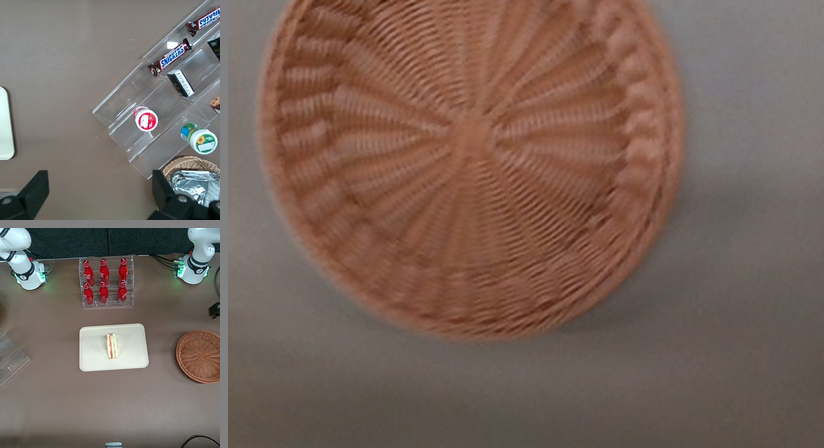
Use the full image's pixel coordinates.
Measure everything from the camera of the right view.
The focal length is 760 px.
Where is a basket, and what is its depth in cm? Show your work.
Pixel: (469, 120)
Edges: (258, 120), (684, 120)
Apparent span = 684 - 258 = 426 px
True span ≈ 29.2 cm
Distance from the camera = focal length × true span / apparent span = 760 × 29.2 / 426 = 52.1 cm
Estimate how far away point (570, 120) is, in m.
0.547
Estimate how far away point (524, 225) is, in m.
0.576
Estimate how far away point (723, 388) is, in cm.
62.0
